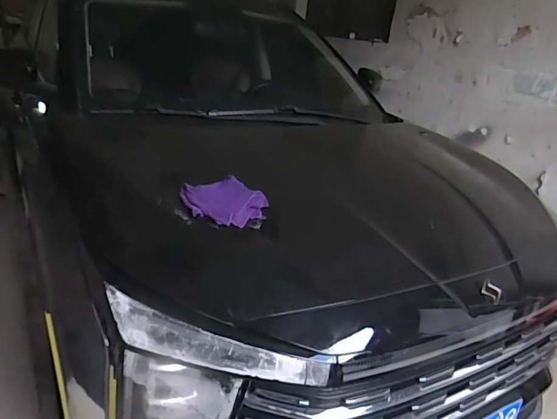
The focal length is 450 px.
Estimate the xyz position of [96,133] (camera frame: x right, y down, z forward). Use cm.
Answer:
(-56.6, -23.7, 139.1)

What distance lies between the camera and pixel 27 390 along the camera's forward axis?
1878 millimetres

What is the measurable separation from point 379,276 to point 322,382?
0.890 feet

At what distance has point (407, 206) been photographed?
4.115 feet

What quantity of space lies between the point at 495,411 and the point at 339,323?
681 millimetres

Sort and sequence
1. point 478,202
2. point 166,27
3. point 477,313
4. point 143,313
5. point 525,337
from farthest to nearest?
point 166,27
point 478,202
point 525,337
point 477,313
point 143,313

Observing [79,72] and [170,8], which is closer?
[79,72]

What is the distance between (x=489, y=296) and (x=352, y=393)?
0.434 m

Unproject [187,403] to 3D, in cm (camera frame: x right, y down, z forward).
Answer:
(-18.5, 39.4, 91.0)

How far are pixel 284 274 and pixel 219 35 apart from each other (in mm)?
2071

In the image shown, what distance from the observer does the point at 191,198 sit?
106.2cm

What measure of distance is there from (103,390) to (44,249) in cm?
46.7

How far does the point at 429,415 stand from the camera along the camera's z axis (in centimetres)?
105.8

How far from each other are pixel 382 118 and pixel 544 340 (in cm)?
136.4

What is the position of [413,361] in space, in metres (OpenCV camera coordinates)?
(0.291, 0.326, 0.963)

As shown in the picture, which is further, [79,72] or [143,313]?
[79,72]

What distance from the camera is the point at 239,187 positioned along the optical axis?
1.129 m

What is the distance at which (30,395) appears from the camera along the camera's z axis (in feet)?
6.075

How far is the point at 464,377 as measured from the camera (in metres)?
1.080

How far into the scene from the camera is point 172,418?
3.019 ft

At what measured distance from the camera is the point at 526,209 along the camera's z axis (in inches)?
67.78

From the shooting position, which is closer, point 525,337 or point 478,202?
point 525,337

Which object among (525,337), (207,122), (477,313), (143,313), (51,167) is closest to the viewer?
(143,313)
